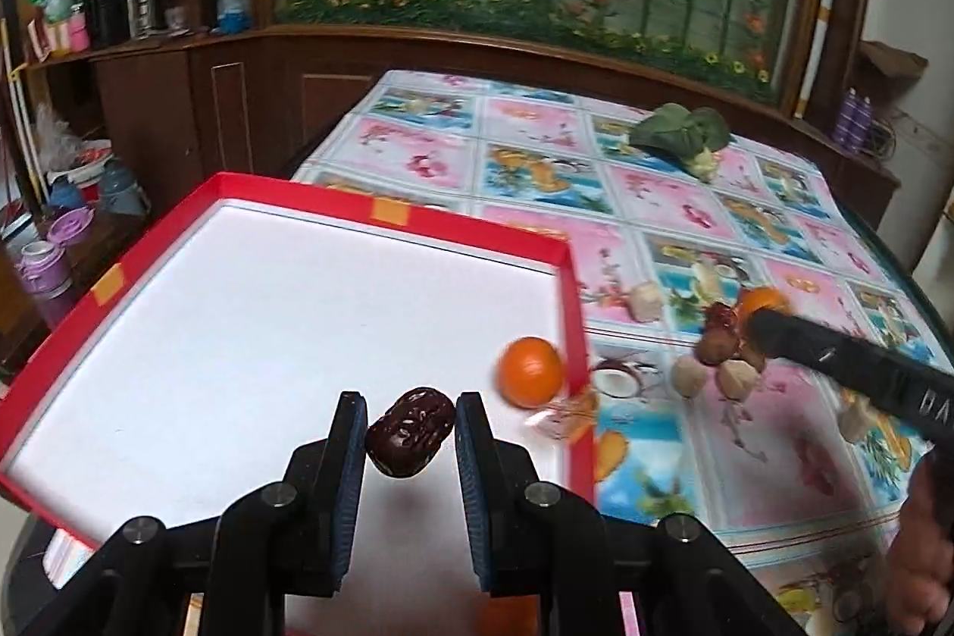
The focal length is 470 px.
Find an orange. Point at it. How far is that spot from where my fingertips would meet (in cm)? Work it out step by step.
Where the fingertips would meet: at (409, 406), depth ~ 13.1 cm
Orange: at (530, 364), depth ~ 21.3 cm
Ahead = object depth - fingertip depth = 21.3 - 13.1 = 8.2 cm
Right of the fingertips ~ 5.7 cm
Down from the fingertips ~ 0.3 cm
Straight-line distance = sqrt(ahead**2 + right**2 + down**2) = sqrt(8.2**2 + 5.7**2 + 0.3**2) = 10.0 cm
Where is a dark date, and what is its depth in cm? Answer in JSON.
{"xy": [405, 440], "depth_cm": 11.4}
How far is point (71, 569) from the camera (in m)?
0.13
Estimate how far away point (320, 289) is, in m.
0.28
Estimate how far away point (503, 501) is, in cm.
7.8
